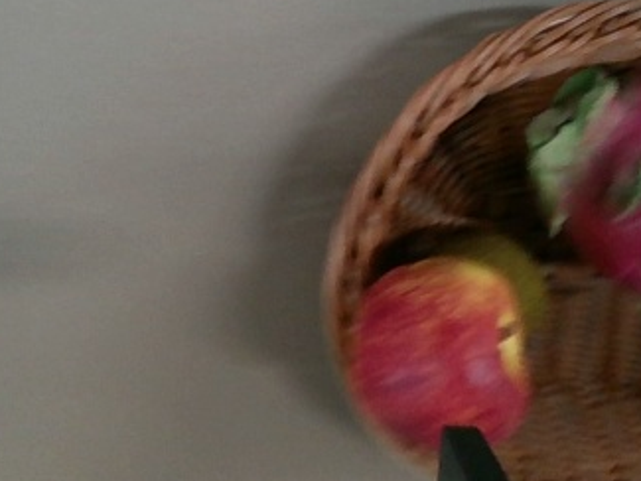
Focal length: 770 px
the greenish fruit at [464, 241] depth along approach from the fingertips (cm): 17.6
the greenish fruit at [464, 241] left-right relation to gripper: right
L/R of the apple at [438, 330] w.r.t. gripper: right
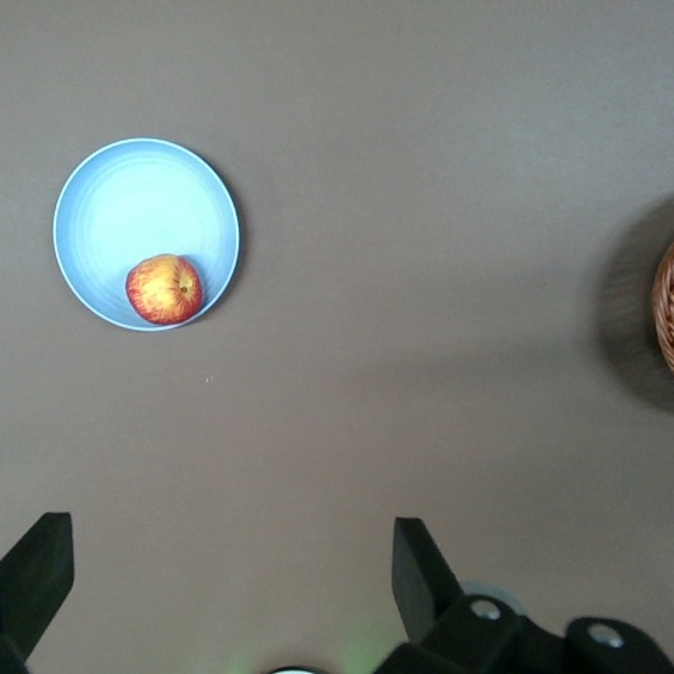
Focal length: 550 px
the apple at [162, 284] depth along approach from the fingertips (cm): 38.2
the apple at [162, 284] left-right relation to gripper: left
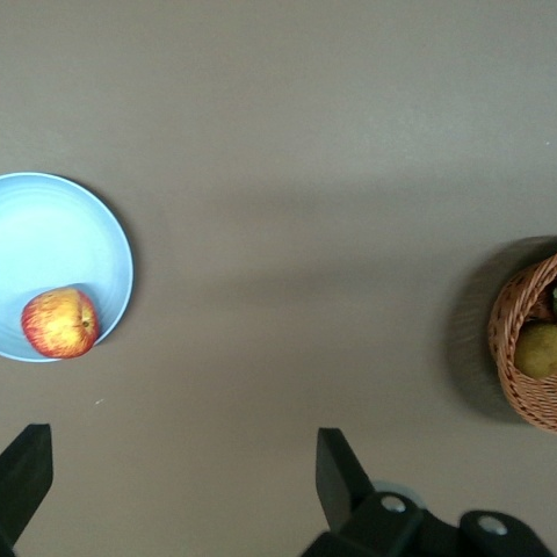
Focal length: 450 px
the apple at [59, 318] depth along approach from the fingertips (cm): 27.7
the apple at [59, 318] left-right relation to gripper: left
